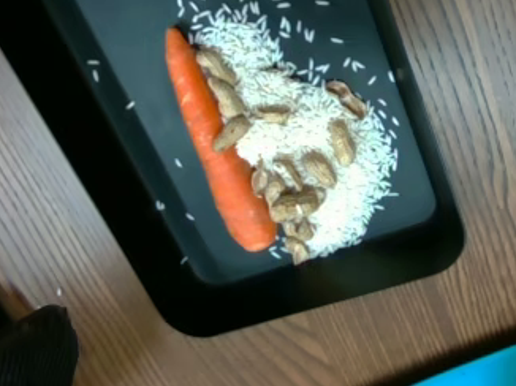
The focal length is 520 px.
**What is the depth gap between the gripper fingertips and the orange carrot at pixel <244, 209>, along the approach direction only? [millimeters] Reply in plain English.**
The approach depth from the fingertips to the orange carrot at pixel <244, 209> is about 173 mm.

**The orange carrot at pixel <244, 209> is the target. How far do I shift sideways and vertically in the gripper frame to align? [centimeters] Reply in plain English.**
To center the orange carrot at pixel <244, 209> on the tool axis, the gripper moves 4.3 cm left and 8.1 cm down.

